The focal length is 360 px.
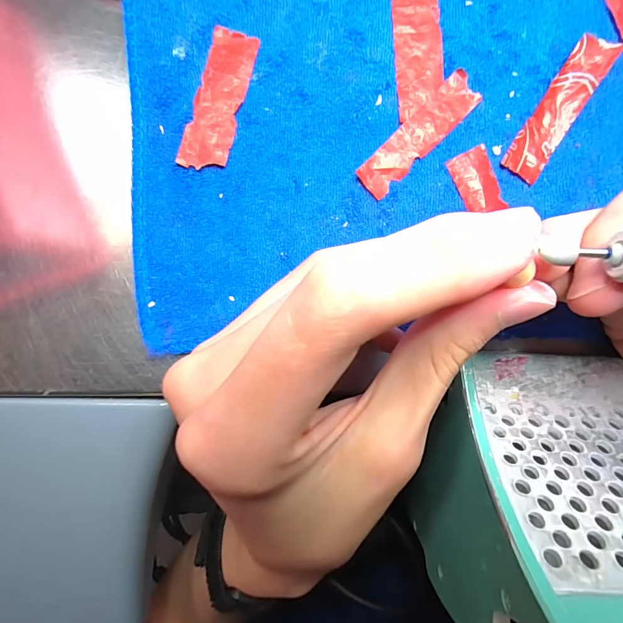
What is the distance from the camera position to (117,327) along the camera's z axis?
0.156m

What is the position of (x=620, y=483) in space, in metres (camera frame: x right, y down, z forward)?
(0.102, 0.057, 0.119)

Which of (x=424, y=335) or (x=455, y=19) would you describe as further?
(x=455, y=19)

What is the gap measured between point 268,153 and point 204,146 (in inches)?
1.04

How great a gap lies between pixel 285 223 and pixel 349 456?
0.312 ft

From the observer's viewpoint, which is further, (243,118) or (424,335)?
(243,118)

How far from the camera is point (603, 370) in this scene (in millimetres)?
144

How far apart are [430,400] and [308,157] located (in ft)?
0.356

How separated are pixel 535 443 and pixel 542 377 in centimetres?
2.8

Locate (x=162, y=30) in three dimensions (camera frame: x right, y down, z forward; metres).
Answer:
(-0.061, -0.116, 0.148)

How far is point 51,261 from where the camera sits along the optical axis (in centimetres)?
15.6

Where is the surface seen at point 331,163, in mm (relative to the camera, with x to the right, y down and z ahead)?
(9, -62, 152)

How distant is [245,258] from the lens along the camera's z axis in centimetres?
15.3

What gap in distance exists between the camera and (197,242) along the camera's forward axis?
0.502ft

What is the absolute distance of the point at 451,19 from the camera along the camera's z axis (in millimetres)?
150

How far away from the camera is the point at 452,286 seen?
7.3 centimetres

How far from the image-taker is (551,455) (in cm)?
12.6

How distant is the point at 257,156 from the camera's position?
152mm

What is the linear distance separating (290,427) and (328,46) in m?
0.155
